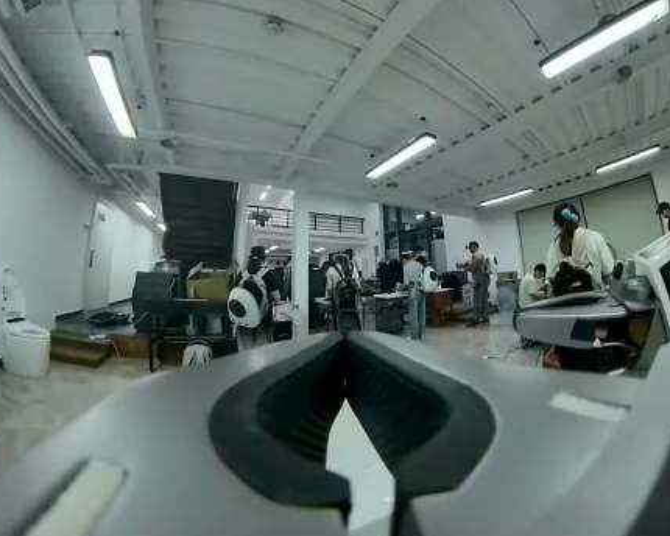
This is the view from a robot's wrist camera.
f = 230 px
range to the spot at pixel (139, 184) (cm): 342
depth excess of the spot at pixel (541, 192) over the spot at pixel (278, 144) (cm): 158
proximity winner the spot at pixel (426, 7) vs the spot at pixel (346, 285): spot at pixel (426, 7)
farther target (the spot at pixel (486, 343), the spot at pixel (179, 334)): spot at pixel (486, 343)
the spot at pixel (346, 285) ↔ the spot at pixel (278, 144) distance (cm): 219
